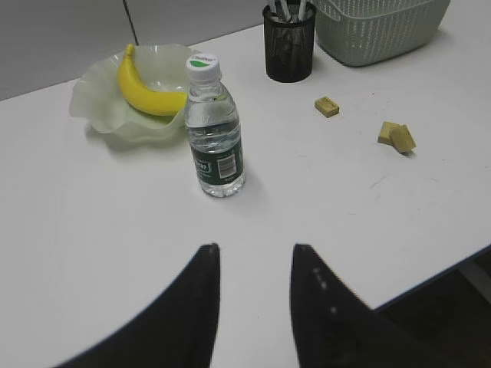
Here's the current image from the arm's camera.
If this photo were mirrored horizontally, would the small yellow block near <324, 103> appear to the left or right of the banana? left
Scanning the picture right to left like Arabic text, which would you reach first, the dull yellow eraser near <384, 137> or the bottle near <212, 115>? the dull yellow eraser
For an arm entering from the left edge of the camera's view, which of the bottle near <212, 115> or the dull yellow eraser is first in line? the bottle
